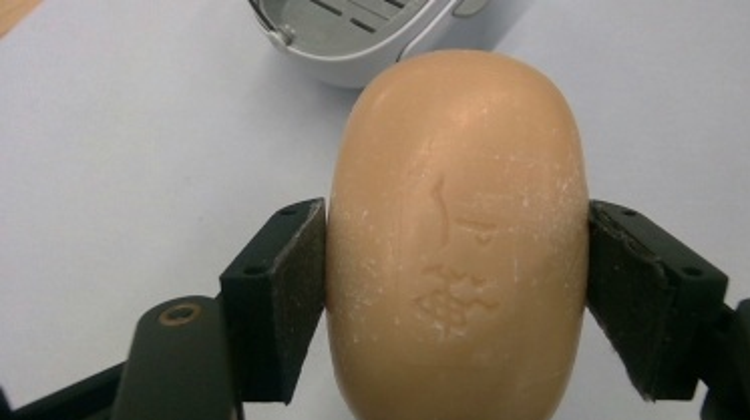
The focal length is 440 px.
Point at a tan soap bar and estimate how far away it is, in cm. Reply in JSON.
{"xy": [457, 244], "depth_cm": 8.2}
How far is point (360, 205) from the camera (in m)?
0.087
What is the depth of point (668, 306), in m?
0.073
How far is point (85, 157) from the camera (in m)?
0.223
